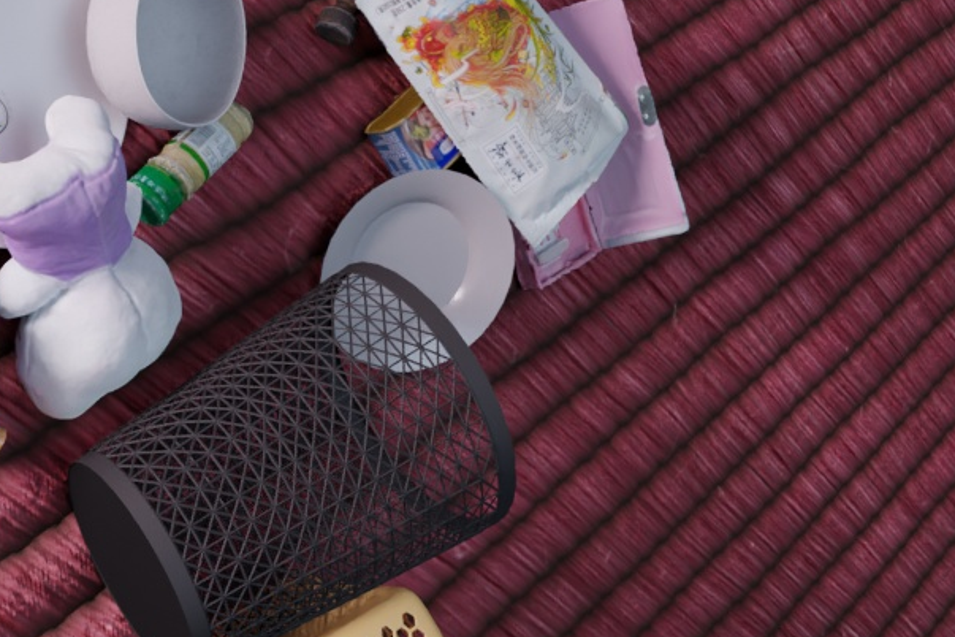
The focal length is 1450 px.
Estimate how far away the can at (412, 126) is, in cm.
120.0
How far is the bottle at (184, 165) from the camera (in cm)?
105.9
